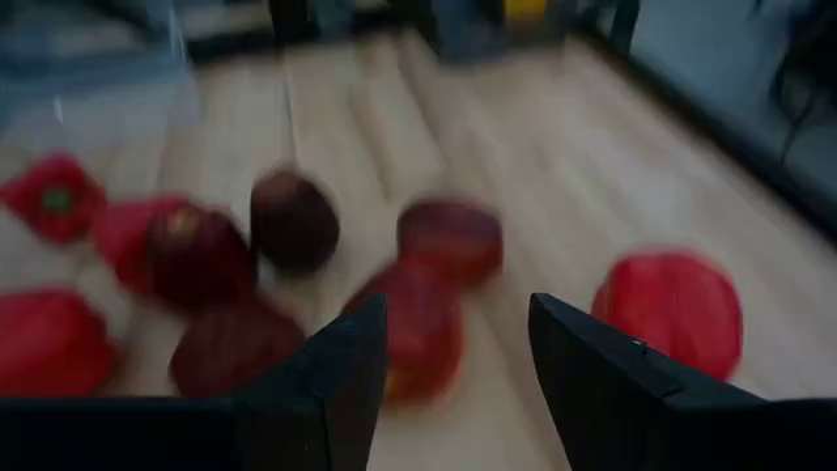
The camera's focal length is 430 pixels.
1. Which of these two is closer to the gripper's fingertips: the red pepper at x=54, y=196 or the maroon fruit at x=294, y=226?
maroon fruit
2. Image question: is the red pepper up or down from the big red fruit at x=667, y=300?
up
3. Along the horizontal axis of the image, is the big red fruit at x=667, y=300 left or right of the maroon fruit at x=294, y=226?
right
